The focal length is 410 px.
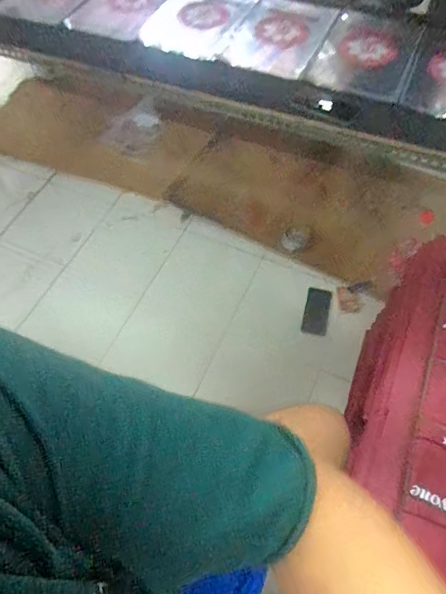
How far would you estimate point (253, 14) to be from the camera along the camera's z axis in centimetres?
125.4

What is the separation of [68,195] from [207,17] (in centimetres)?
76.7

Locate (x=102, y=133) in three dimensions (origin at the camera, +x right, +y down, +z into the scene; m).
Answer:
(-0.520, -0.706, 1.773)

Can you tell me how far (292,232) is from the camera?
1.483 metres

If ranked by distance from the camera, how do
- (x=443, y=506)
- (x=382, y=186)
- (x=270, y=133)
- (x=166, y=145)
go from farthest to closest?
1. (x=166, y=145)
2. (x=382, y=186)
3. (x=270, y=133)
4. (x=443, y=506)

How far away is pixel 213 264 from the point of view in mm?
1497

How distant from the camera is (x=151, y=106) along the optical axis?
1519 millimetres

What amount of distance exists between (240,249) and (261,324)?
304 millimetres

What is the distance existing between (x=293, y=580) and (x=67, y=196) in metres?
1.541

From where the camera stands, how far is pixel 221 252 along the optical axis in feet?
4.976

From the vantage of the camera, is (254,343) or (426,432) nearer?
(426,432)

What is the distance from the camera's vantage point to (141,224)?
5.081ft

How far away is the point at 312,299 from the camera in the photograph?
1340 millimetres

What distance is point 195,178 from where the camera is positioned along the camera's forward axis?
155.8 cm

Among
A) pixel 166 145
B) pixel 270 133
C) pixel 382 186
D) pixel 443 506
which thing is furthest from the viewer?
pixel 166 145

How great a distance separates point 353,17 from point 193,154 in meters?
0.651

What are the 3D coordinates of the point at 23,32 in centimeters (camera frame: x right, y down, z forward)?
(-67.9, -89.9, 140.1)

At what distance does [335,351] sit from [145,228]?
818 millimetres

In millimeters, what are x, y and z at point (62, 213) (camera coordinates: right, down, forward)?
(-595, -310, 1525)

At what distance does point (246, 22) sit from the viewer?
4.160ft

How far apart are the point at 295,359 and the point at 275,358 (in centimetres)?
6.7

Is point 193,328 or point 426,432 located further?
point 193,328

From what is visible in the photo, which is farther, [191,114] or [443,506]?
[191,114]
